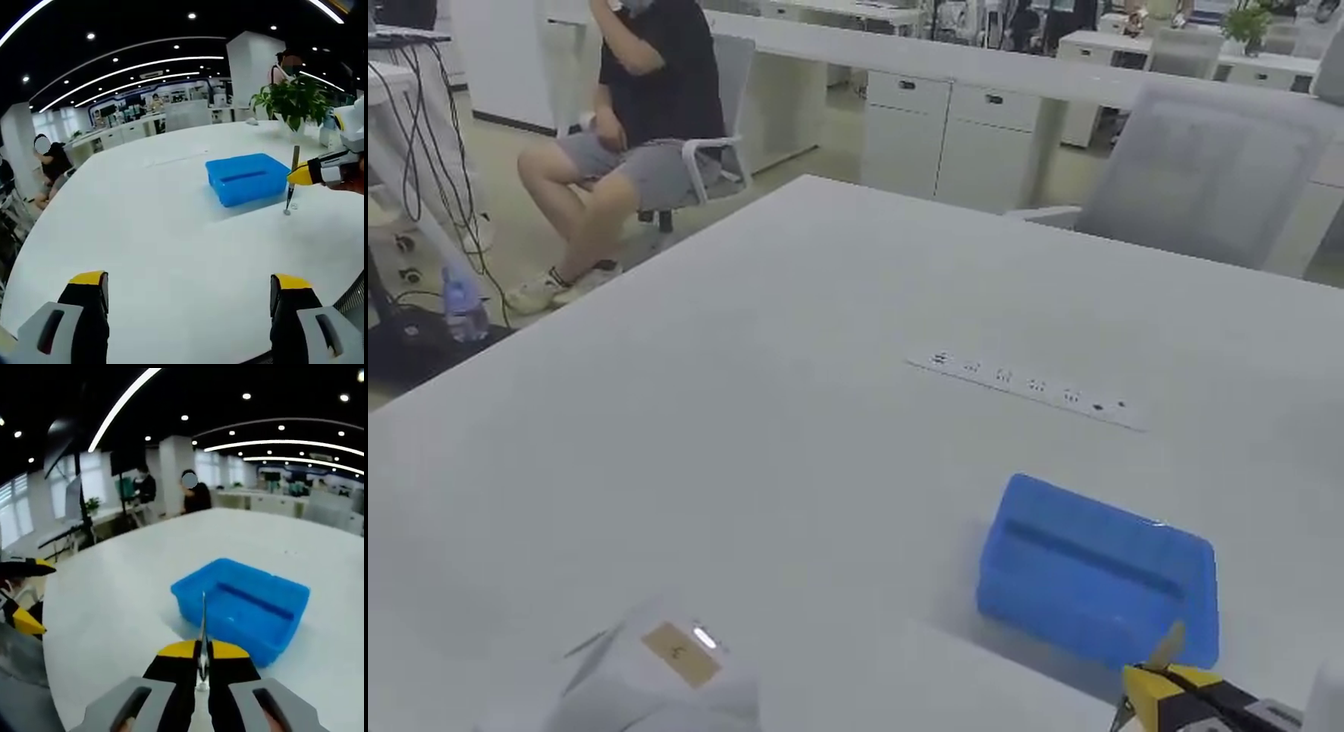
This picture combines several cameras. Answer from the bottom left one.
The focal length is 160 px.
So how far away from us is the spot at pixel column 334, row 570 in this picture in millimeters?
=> 267 mm
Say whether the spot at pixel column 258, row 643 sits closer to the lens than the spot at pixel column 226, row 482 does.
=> yes
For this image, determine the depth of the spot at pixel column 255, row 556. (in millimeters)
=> 396 mm
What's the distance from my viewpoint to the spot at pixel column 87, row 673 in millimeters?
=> 142 mm
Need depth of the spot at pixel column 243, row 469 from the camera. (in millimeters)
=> 4768 mm
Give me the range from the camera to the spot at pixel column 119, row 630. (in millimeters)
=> 222 mm
